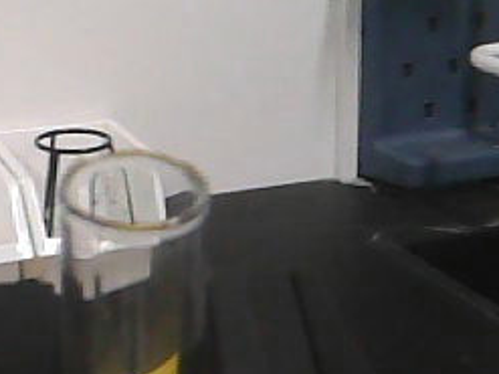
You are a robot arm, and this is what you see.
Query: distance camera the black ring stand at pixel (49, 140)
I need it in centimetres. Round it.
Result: approximately 107 centimetres
